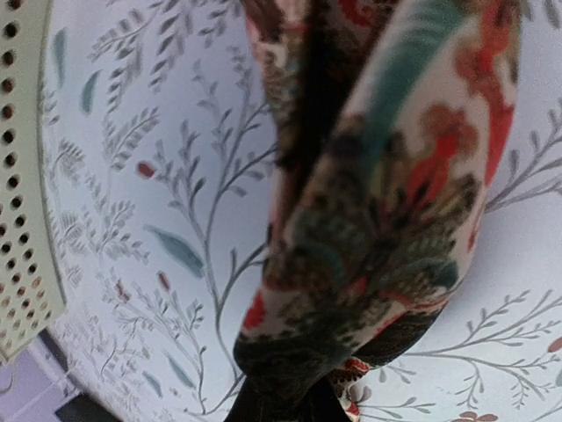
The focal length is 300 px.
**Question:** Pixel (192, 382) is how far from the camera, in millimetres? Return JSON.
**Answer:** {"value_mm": 153}

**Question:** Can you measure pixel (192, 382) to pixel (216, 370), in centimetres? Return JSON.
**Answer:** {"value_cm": 3.6}

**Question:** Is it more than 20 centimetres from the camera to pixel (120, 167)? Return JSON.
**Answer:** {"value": false}

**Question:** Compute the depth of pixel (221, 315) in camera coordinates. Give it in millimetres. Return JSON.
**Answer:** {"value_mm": 113}

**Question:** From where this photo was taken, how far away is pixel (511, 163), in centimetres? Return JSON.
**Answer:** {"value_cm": 5.3}

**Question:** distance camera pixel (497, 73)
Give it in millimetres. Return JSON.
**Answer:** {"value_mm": 46}

